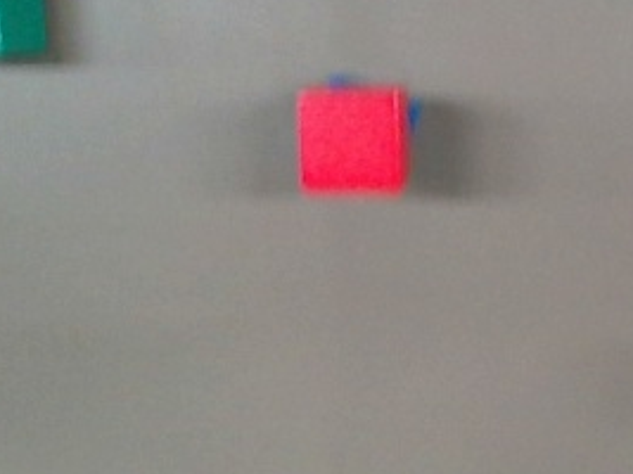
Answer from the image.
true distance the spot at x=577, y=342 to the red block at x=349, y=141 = 8 inches
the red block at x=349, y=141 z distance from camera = 18 inches
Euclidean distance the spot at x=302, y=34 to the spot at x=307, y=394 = 9 inches
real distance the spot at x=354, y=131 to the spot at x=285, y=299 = 6 inches
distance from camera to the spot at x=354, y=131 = 18 inches
